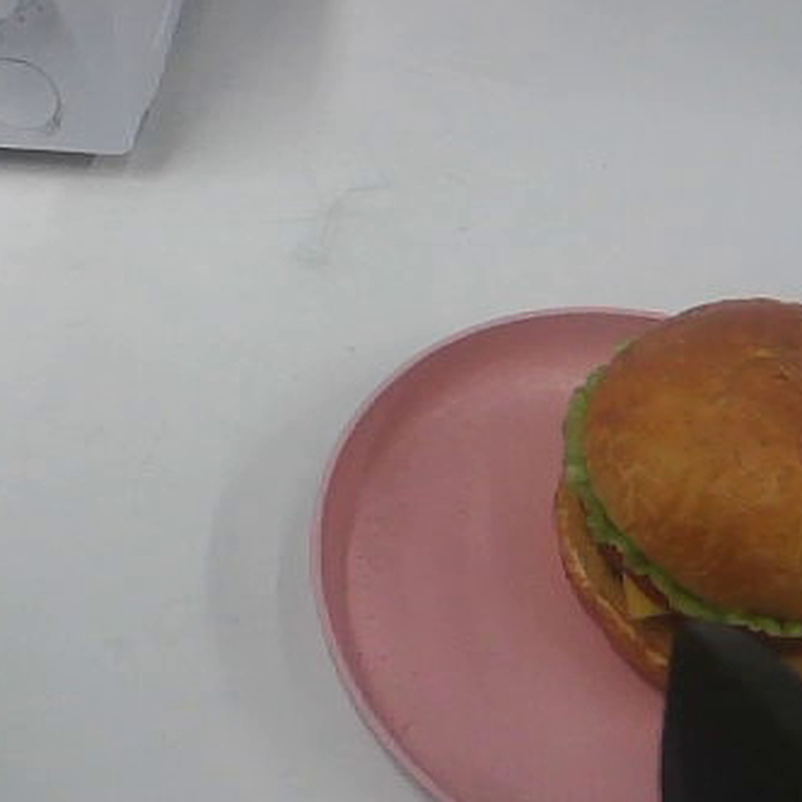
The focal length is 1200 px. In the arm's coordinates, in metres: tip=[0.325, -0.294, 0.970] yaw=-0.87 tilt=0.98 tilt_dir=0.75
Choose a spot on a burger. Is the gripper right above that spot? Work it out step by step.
Burger: pixel (764, 462)
Spot straight below the gripper: below the image
Offset right in the image ≈ 0.110 m
Offset up in the image ≈ 0.120 m
Image right, in the arm's axes = (cos(yaw), sin(yaw)) = (cos(-0.87), sin(-0.87)) = (0.645, -0.764)
Image up, in the arm's axes = (-sin(yaw), cos(yaw)) = (0.764, 0.645)
Move = offset right × image right + offset up × image up = 0.110 × (0.645, -0.764) + 0.120 × (0.764, 0.645) = (0.163, -0.007) m
New position = tip + move = (0.325, -0.294) + (0.163, -0.007) = (0.488, -0.301) m
Length of the move = √(0.163² + (-0.007)²) = 0.163 m
Lined up (within 0.02 m)? 0.163 ≥ 0.02, so no
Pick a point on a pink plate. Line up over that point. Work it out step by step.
Pink plate: pixel (438, 561)
Spot straight below the gripper: below the image
Offset right in the image ≈ 0.031 m
Offset up in the image ≈ 0.141 m
Image right, in the arm's axes = (cos(yaw), sin(yaw)) = (cos(-0.87), sin(-0.87)) = (0.645, -0.764)
Image up, in the arm's axes = (-sin(yaw), cos(yaw)) = (0.764, 0.645)
Move = offset right × image right + offset up × image up = 0.031 × (0.645, -0.764) + 0.141 × (0.764, 0.645) = (0.128, 0.067) m
New position = tip + move = (0.325, -0.294) + (0.128, 0.067) = (0.453, -0.227) m
Length of the move = √(0.128² + 0.067²) = 0.144 m
Lined up before the move (within 0.02 m)? 0.144 ≥ 0.02, so no
